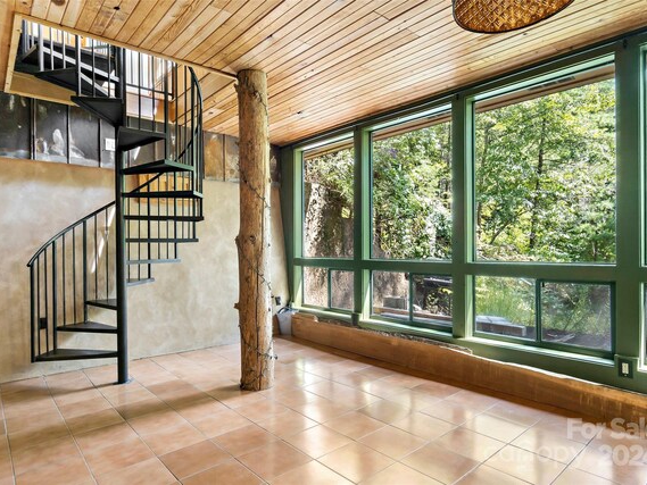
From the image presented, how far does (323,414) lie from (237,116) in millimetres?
3800

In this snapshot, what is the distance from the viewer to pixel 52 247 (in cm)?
423

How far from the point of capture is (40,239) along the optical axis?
4337 millimetres

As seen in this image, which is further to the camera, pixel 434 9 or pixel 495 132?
pixel 495 132

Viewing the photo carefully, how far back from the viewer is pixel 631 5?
2.81m

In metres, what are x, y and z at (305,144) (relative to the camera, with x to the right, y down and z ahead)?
(-0.29, -1.56, 6.34)

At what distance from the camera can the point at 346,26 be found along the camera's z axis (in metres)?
3.05

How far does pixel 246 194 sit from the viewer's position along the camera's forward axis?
12.5 feet

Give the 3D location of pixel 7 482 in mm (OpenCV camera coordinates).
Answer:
(-1887, 1432, 2351)

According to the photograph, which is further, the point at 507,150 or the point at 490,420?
the point at 507,150

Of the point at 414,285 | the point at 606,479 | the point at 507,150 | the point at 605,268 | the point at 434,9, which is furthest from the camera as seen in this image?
the point at 414,285

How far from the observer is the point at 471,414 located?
3220 millimetres

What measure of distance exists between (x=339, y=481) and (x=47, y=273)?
3868 millimetres

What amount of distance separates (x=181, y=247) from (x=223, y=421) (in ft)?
9.37

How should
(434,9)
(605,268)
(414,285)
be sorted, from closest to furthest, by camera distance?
1. (434,9)
2. (605,268)
3. (414,285)

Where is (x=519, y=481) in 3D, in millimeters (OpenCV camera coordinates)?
(1128, 1377, 2293)

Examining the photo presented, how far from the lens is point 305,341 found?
5873 mm

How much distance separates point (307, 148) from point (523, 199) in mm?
3544

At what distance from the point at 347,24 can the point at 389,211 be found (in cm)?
267

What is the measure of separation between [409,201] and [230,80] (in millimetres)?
2552

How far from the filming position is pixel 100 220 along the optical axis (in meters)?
4.75

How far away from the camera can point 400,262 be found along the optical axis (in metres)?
5.00

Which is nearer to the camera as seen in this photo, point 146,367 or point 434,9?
point 434,9
